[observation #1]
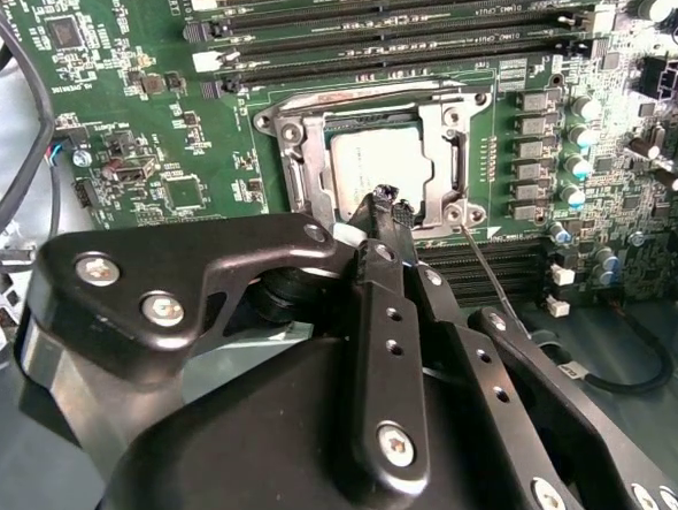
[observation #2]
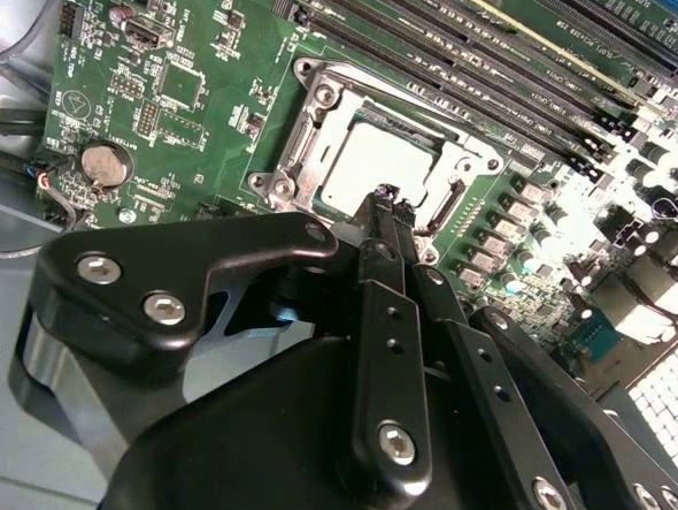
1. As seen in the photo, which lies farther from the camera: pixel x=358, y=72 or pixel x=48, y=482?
pixel x=358, y=72
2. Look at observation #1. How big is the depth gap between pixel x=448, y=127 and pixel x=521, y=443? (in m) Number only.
0.121
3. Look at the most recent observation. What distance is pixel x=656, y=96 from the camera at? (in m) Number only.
0.187
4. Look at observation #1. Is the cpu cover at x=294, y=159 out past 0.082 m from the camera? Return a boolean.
True
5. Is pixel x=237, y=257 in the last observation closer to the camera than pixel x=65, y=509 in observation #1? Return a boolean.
True
